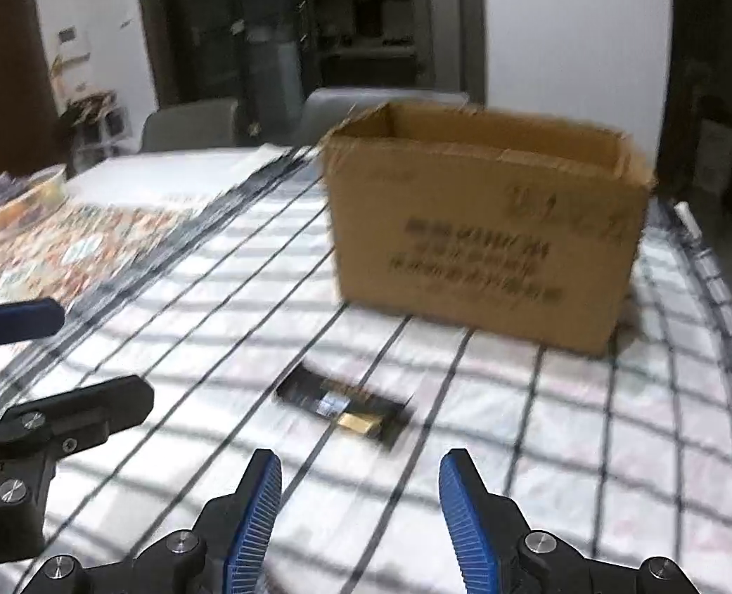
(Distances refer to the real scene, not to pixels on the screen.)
Pixel (496, 60) and pixel (625, 201) are 123.5 cm apart.
The distance from the camera to pixel (236, 405) is 29.7 cm.
The distance from pixel (236, 405) to pixel (499, 363) is 19.7 cm.
Ranking pixel (499, 363) and pixel (496, 60) by depth, the farther comes out as pixel (496, 60).
From where the picture was taken, pixel (217, 84) is about 179.3 cm away.
Measured from the camera, the farther of pixel (387, 29) and pixel (380, 526) is pixel (387, 29).
